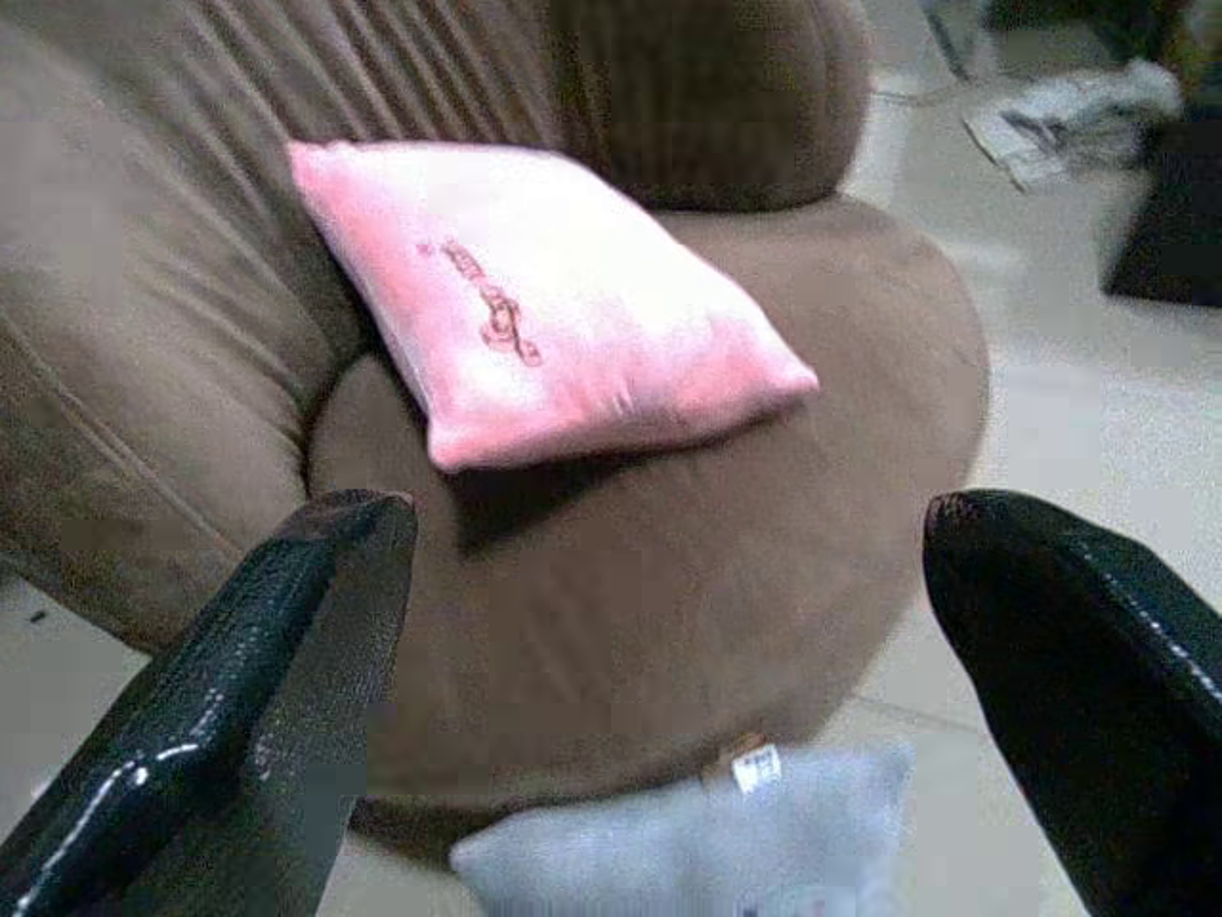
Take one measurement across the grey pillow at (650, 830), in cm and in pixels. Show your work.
Real span ≈ 24.6 cm
Opposite edges: (485, 830), (902, 830)
Apparent span = 902 - 485 = 417 px
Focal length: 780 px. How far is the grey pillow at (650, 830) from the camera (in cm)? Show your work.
Depth = focal length × real span / apparent span = 780 × 24.6 / 417 = 46.0 cm
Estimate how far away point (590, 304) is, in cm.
46.6
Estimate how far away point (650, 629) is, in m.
0.48
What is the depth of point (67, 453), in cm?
40.3
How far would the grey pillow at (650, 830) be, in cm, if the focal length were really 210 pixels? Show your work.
Depth = focal length × real span / apparent span = 210 × 24.6 / 417 = 12.4 cm
